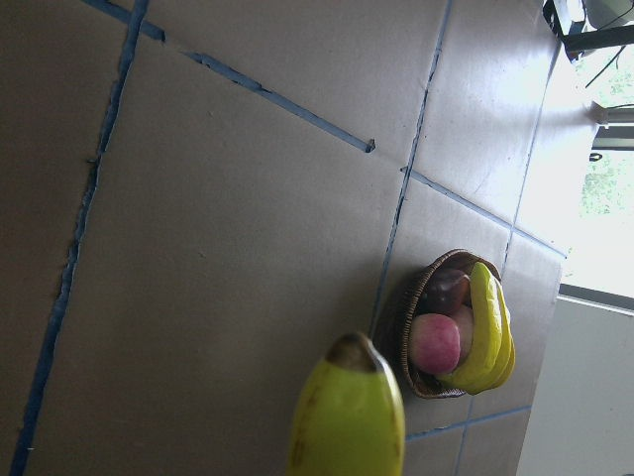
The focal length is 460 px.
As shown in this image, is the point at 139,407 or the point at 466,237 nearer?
the point at 139,407

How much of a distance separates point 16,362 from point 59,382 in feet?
0.118

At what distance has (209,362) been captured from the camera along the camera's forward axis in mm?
441

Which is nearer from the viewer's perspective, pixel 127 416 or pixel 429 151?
pixel 127 416

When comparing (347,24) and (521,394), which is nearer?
(347,24)

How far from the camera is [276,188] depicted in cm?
47.0

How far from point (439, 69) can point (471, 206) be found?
242 mm

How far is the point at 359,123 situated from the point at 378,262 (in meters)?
0.184

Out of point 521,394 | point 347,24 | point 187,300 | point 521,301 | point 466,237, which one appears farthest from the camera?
point 521,394

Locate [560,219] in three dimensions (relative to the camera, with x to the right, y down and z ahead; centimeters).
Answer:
(59.4, -5.1, 112.8)

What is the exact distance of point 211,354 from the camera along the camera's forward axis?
0.442 m

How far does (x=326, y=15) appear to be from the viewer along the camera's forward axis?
0.481 m

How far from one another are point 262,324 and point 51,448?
210mm

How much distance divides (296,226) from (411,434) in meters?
0.449

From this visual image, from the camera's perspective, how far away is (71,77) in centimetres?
32.1

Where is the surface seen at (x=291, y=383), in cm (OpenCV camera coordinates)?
(-3.0, 16.4, 52.9)

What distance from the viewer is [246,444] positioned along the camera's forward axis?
1.614 feet

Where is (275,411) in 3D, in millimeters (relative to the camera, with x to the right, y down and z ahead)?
(-47, 191, 517)

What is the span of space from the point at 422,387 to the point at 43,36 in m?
0.606

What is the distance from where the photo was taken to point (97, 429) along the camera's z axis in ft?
1.220

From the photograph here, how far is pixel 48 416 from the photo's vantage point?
0.343m

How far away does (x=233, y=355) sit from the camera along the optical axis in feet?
1.512

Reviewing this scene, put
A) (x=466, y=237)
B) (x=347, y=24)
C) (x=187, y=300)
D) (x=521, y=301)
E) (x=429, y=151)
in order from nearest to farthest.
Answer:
(x=187, y=300) → (x=347, y=24) → (x=429, y=151) → (x=466, y=237) → (x=521, y=301)
